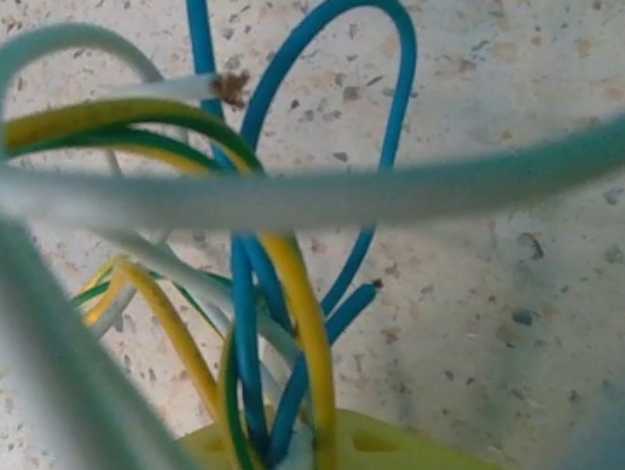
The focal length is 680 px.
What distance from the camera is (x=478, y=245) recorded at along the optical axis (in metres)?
0.106

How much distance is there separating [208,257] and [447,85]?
55 millimetres

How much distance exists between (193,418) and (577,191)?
3.09 inches

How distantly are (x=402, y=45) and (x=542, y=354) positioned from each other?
0.055m

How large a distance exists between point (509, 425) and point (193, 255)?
2.58 inches

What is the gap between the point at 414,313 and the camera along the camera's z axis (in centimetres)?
10.9

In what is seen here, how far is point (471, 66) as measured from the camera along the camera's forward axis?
0.110 meters

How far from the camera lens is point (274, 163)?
127mm

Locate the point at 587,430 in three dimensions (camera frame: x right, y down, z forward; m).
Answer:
(0.037, 0.027, 0.095)

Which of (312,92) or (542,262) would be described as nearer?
(542,262)

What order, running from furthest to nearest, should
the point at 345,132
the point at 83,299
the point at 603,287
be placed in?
the point at 83,299 > the point at 345,132 > the point at 603,287

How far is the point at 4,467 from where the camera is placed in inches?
5.99

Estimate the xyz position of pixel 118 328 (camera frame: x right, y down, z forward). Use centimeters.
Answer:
(-4.0, 1.9, 14.1)

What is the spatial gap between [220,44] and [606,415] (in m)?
0.097

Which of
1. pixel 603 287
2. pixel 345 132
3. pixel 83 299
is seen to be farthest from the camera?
pixel 83 299

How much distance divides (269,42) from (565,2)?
0.055 metres

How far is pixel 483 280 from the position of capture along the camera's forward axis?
10.5 centimetres

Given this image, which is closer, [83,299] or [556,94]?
[556,94]

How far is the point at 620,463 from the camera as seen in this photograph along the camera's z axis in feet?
0.296

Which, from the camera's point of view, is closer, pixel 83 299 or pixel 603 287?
pixel 603 287

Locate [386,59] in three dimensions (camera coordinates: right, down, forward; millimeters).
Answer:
(13, -31, 118)

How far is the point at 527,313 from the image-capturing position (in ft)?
0.330

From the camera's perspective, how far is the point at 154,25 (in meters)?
0.148
